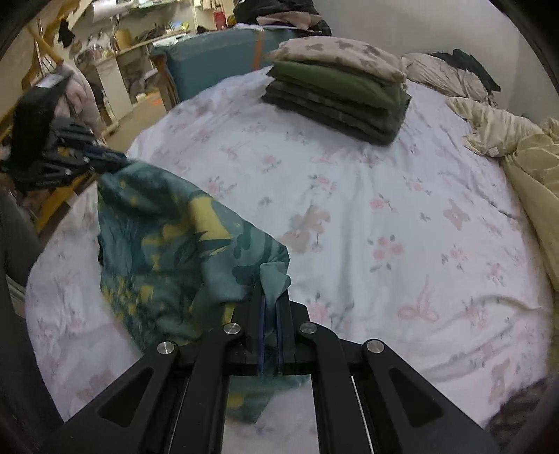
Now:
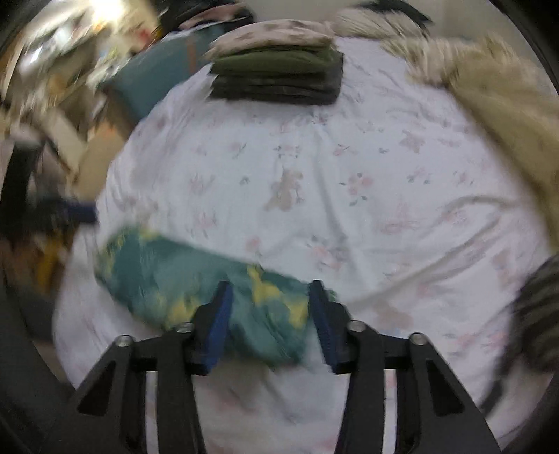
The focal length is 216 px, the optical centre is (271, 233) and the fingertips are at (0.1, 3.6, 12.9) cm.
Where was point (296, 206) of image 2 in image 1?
[311, 251]
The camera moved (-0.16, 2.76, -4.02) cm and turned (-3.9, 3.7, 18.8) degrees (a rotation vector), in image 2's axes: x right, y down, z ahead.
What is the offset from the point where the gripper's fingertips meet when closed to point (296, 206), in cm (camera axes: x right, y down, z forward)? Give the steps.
Same point in image 1: (311, 251)
Lens distortion: small
Without the rotation = (311, 251) rotated by (3.9, -3.7, -18.8) degrees = (298, 225)
Shift in y = 225 - 206 = 19 px
Pixels from centre = 225 - 233 = -8 px
Depth = (focal length * move down - pixels from centre * move ahead) / shift = (216 * 2.76 - (-8) * (-4.02)) / 19 = (596.16 - 32.16) / 19 = 564 / 19 = 29.7 cm
Right of the camera = (x - centre x) * depth / focal length = (296 - 271) * 29.7 / 216 = 3.4 cm
Down from the camera = (y - centre y) * depth / focal length = (206 - 233) * 29.7 / 216 = -3.7 cm
Offset = (right, down, depth) - fingertips = (3.4, -3.7, 29.7) - (0.1, 3.6, 12.9) = (3.3, -7.3, 16.8) cm
Between the fingers? no
